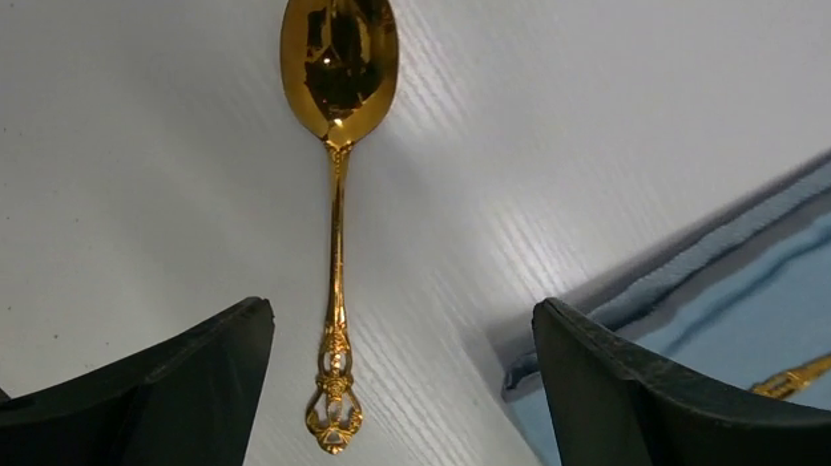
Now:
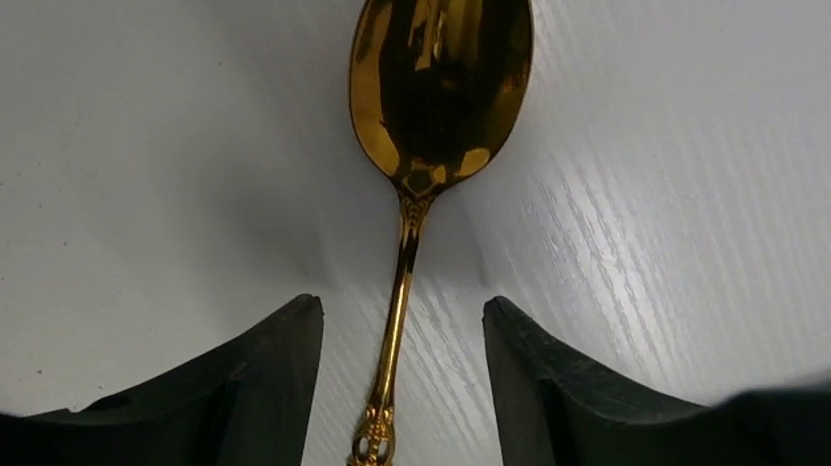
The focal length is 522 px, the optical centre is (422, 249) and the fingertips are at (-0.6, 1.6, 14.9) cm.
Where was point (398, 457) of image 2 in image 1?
[355, 367]
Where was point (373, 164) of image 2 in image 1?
[305, 131]
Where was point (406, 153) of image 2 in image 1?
[327, 118]
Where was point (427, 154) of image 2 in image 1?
[342, 117]
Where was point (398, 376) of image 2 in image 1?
[345, 295]
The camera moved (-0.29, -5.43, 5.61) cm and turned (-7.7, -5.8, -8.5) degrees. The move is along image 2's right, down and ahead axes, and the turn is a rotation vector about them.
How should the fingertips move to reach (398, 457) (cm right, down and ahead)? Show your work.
In image 1: (355, 367)
Lens distortion: small
With the camera's turn undone = (355, 367) rotated by (7.7, 5.8, 8.5) degrees = (398, 288)
Parallax in y = 288 − 457 = -169 px
Pixels from centre = 288 − 249 = 39 px
Depth = (focal length × move down − pixels from centre × move ahead) / parallax = (522 × (-5.43) − 39 × 5.61) / (-169) = (-2834.46 − 218.79) / (-169) = -3053.25 / (-169) = 18.1 cm
Right of the camera = (x − centre x) × depth / focal length = (398 − 422) × 18.1 / 522 = -0.8 cm
Down from the camera = (y − centre y) × depth / focal length = (457 − 249) × 18.1 / 522 = 7.2 cm
From the fingertips = (right, down, depth) − fingertips = (-0.8, 7.2, 18.1) − (-0.6, 1.6, 14.9) = (-0.2, 5.6, 3.2) cm
Between the fingers? no
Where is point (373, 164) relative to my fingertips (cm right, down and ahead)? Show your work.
In image 1: (305, 131)
Lens distortion: small
With the camera's turn undone = (305, 131) rotated by (7.7, 5.8, 8.5) degrees = (380, 44)
Parallax in y = 44 − 164 = -120 px
Pixels from centre = 44 − 249 = -205 px
Depth = (focal length × move down − pixels from centre × move ahead) / parallax = (522 × (-5.43) − (-205) × 5.61) / (-120) = (-2834.46 − (-1150.05)) / (-120) = -1684.41 / (-120) = 14.0 cm
Right of the camera = (x − centre x) × depth / focal length = (373 − 422) × 14.0 / 522 = -1.3 cm
Down from the camera = (y − centre y) × depth / focal length = (164 − 249) × 14.0 / 522 = -2.3 cm
From the fingertips = (right, down, depth) − fingertips = (-1.3, -2.3, 14.0) − (-0.6, 1.6, 14.9) = (-0.7, -3.9, -0.9) cm
Between the fingers? no
